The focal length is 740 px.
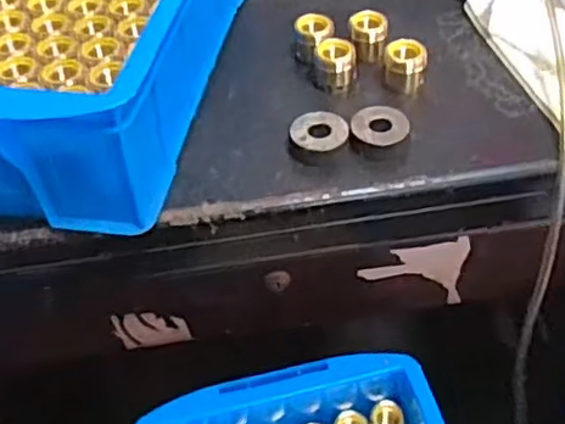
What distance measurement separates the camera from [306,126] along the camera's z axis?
20.10 inches

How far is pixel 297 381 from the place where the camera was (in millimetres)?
643

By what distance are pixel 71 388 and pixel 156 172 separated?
47.6cm

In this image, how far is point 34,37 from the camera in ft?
1.675

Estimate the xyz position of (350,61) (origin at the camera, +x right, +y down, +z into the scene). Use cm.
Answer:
(5.1, -11.3, 54.6)

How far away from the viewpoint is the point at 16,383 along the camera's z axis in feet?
2.724

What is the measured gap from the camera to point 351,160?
0.499 meters

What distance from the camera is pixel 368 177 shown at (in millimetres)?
492

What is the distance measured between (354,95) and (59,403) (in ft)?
1.722

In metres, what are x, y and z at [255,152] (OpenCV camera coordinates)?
(-0.019, -0.042, 0.517)

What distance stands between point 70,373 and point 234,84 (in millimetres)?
451

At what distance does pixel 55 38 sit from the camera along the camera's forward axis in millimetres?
508

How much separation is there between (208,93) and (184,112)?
0.047m

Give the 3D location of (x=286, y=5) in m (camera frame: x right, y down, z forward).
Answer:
(0.004, -0.182, 0.639)

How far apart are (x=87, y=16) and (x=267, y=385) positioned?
0.333 meters

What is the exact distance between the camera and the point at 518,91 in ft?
1.786

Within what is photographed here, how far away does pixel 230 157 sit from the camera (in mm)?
516
